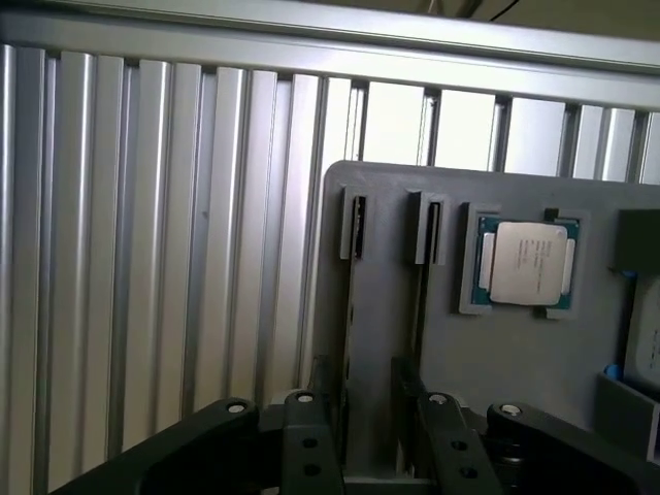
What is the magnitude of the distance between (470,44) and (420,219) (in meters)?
0.105

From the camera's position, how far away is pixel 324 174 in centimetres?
21.8

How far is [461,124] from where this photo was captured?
223 mm

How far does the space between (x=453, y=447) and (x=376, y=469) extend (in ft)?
0.534

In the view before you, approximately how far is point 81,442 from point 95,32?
225 mm

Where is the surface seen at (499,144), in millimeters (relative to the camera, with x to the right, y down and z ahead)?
(95, -60, 226)

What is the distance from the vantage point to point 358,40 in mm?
222

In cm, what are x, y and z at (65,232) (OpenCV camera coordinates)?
(-14.3, -1.1, 21.9)

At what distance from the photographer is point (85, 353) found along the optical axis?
8.80 inches

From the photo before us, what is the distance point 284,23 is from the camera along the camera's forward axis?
213mm

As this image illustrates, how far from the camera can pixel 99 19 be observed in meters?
0.212

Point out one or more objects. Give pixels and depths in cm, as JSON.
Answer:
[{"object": "slatted desk", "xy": [155, 258], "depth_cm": 22.2}, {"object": "ram", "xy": [349, 340], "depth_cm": 21.5}, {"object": "CPU", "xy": [526, 263], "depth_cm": 20.6}, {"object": "grey holder", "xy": [382, 309], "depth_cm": 21.9}]

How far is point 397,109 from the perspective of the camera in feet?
0.725

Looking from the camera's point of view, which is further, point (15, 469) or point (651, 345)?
point (15, 469)

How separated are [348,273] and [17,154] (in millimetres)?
189

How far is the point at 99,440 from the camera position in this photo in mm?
227
